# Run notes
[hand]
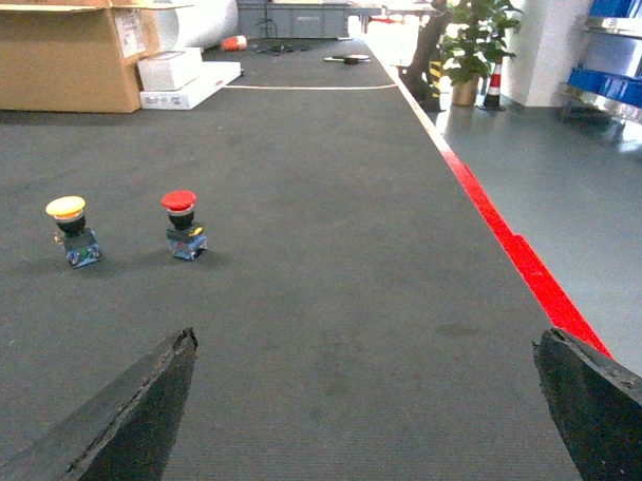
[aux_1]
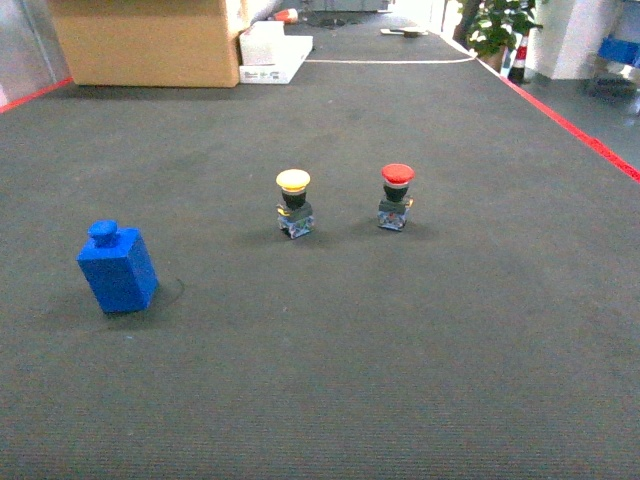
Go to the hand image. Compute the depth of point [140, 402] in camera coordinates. About 7.5 cm from the camera.
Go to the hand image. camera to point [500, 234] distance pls Roughly 58.9 cm.
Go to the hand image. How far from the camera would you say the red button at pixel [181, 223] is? Approximately 49.5 cm.
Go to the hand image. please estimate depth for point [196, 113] Roughly 112.2 cm.
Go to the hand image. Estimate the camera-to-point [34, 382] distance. Approximately 35.6 cm.
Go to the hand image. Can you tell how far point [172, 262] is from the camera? I'd say 51.1 cm.
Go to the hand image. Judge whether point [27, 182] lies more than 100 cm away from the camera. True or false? false
